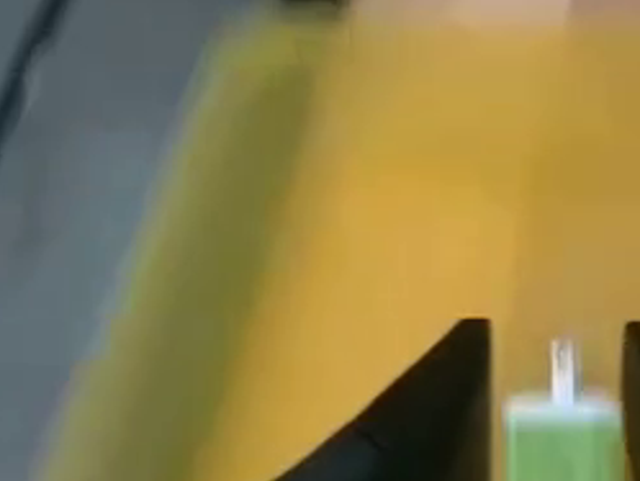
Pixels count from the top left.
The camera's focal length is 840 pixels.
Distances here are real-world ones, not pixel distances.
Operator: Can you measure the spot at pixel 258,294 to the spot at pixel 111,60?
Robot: 149.2cm
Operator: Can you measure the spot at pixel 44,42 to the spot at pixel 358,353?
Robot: 168.5cm
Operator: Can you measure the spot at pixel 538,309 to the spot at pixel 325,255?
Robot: 7.8cm
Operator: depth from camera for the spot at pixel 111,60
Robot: 169.0cm
